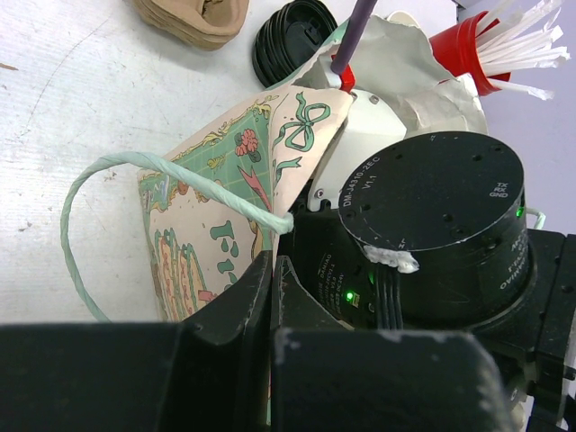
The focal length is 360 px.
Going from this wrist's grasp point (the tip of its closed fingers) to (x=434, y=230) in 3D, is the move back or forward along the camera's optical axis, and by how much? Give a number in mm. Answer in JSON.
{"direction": "back", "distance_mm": 34}

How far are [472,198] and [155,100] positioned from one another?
325mm

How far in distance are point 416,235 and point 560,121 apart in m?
0.681

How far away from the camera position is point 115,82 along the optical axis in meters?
0.331

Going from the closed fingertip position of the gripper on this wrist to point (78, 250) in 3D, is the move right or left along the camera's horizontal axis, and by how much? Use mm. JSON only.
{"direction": "left", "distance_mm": 176}

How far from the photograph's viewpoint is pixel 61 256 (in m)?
0.299

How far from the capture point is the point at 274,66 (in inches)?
15.48

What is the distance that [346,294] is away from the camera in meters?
0.159

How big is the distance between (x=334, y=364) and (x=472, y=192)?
10.7 cm

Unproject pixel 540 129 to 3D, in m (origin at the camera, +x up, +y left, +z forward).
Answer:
(0.165, -0.461, 0.633)

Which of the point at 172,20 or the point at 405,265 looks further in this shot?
the point at 172,20

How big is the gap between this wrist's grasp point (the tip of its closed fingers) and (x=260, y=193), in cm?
3.3

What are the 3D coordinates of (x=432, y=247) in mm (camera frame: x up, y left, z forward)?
(-9, -46, 110)

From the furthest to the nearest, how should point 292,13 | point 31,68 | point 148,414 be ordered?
point 292,13, point 31,68, point 148,414

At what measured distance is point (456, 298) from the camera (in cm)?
12.3

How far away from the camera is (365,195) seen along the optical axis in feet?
0.462

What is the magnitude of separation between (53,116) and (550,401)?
37.6cm

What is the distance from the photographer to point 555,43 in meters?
0.626

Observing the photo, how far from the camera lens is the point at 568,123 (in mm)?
602

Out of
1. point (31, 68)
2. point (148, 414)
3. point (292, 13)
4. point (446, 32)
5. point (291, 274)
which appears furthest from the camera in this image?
point (446, 32)

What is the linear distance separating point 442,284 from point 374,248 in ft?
0.085

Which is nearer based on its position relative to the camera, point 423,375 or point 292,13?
point 423,375

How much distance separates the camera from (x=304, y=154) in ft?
0.463

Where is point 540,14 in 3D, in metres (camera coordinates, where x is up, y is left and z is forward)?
(0.269, -0.333, 0.459)

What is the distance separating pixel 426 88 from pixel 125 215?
274 millimetres

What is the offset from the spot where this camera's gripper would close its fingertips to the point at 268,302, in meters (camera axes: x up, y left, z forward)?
(-0.005, 0.000, -0.055)

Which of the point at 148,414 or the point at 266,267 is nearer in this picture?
the point at 148,414
